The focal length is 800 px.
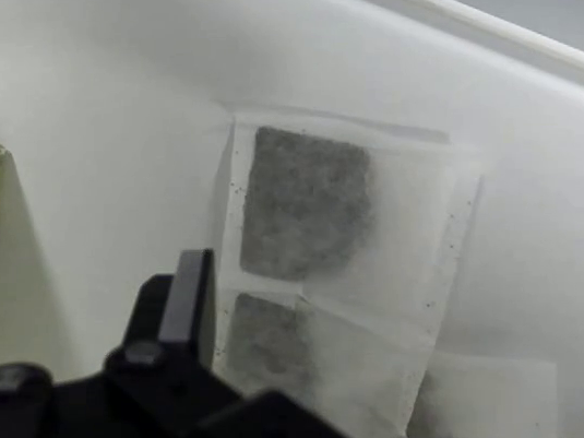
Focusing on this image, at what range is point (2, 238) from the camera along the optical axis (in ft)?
0.949

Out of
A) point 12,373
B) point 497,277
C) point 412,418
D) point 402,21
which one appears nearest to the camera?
point 12,373

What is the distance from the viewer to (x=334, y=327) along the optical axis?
0.275 metres

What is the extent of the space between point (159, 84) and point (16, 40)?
0.050 m

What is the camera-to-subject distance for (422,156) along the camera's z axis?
9.49 inches

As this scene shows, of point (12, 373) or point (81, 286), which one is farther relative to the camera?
point (81, 286)

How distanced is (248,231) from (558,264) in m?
0.099

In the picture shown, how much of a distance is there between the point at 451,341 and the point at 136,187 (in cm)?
11.7

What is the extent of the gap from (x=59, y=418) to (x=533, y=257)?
0.573ft

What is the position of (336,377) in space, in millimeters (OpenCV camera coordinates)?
(16, 56, 284)

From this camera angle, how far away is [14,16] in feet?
0.825

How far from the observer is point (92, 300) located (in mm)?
293

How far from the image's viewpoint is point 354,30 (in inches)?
9.01

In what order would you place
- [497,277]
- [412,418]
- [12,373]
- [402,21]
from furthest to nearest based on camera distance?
[412,418] → [497,277] → [402,21] → [12,373]

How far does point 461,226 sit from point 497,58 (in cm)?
5.4

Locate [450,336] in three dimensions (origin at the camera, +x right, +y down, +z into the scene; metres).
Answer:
(0.052, 0.039, 0.266)

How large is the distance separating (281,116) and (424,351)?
0.307 ft

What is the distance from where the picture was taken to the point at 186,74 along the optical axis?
0.809ft

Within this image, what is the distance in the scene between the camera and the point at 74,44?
0.823ft

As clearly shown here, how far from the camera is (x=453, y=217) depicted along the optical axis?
0.812 feet

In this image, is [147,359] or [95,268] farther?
[95,268]

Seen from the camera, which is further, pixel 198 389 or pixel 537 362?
pixel 537 362

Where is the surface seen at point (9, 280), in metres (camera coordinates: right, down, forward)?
(-0.105, 0.023, 0.296)
